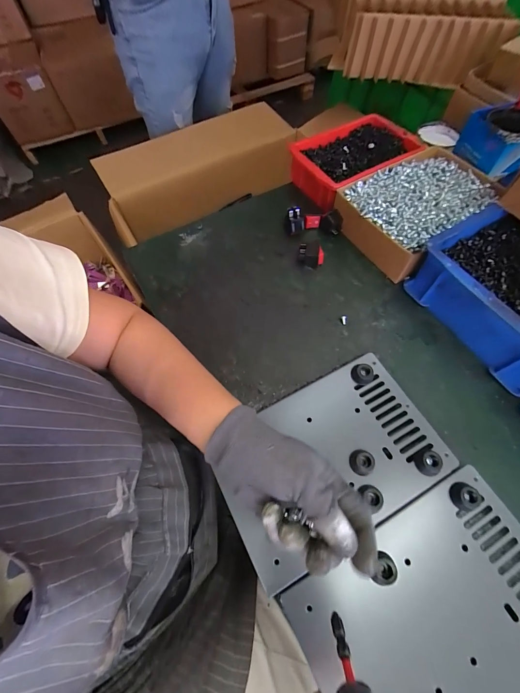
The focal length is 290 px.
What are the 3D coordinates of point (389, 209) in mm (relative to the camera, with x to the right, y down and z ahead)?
(182, -193, 405)

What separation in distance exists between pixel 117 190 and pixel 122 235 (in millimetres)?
142

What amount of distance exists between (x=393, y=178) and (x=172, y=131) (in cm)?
69.8

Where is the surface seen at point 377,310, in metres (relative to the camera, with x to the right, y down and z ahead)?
(0.164, -0.050, 0.402)

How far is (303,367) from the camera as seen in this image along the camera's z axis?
0.367 metres

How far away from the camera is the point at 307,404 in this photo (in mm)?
331

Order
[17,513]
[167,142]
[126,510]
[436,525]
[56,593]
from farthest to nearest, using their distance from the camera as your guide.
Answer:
[167,142], [436,525], [126,510], [17,513], [56,593]

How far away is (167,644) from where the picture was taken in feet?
1.105

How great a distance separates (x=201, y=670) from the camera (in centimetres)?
33.7

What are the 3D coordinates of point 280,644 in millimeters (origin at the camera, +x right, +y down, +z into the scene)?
(27, 390, 376)

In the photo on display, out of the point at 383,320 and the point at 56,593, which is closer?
the point at 56,593

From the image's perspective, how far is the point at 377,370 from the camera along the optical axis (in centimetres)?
34.8

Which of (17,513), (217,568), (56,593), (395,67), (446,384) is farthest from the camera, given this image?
(395,67)

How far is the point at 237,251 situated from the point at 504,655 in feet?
1.710

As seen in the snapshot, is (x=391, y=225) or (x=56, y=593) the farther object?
(x=391, y=225)

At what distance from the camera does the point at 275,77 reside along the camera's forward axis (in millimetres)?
2115

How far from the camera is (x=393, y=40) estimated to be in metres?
0.600

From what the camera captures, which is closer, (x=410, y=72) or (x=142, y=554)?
(x=142, y=554)

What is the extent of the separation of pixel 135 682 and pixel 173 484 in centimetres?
21.4

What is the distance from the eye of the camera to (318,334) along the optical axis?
1.276ft

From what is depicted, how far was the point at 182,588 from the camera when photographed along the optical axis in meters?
0.332

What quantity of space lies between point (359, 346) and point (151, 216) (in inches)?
28.24

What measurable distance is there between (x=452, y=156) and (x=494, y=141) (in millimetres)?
56
